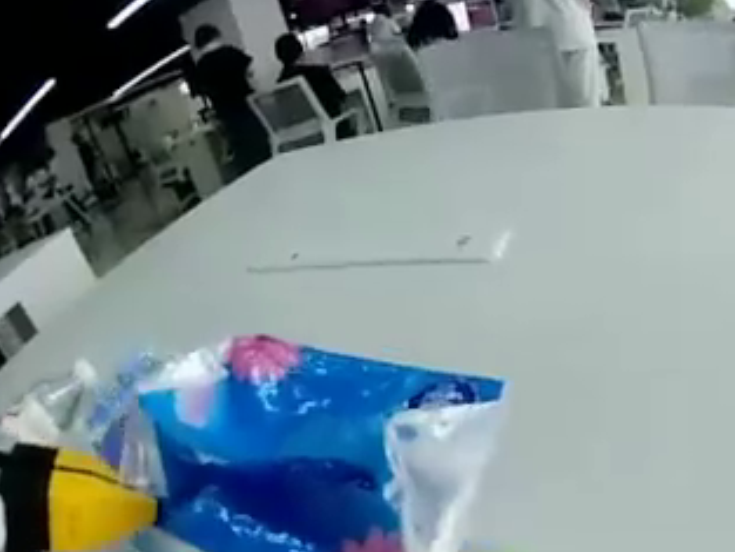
Q: What's the distance to the tissue pack @ (x=278, y=459) from the camera position? Tell me briefly.
A: I'd say 0.5 feet.
Q: Can you tell how far pixel (x=531, y=292) is from the camera? Tell me briefly.
A: The camera is 1.2 feet from pixel (x=531, y=292).
Q: What is the direct line distance between pixel (x=243, y=524) and the tissue pack @ (x=278, y=459)? Tell me briefly.
A: Estimated: 0.1 feet.
Q: Measure how much further back pixel (x=78, y=184) is relative to pixel (x=243, y=524). Tell me briefly.
A: The gap is 15.8 feet.
